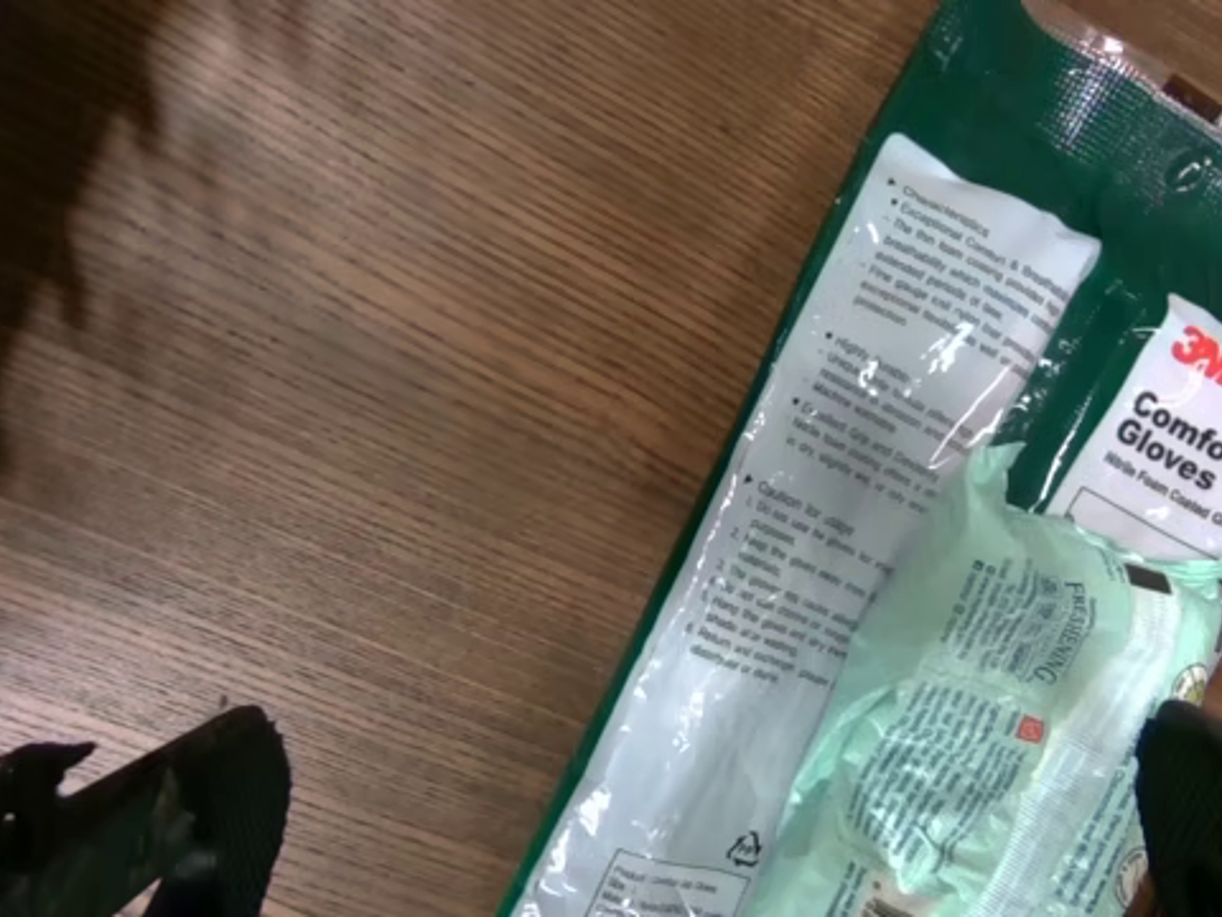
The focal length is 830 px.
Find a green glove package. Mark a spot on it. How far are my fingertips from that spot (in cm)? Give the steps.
Where the fingertips would meet: at (711, 753), depth ≈ 9.5 cm
Green glove package: at (1103, 291), depth ≈ 18.0 cm
Forward = object depth − fingertip depth = 18.0 − 9.5 = 8.5 cm
Right of the fingertips ≈ 8.5 cm
Down from the fingertips ≈ -7.1 cm
Total distance = √(forward² + right² + down²) = √(8.5² + 8.5² + (-7.1)²) = 14.0 cm
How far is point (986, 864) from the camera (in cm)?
15.7
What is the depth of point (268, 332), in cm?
16.7
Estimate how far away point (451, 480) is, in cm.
17.4
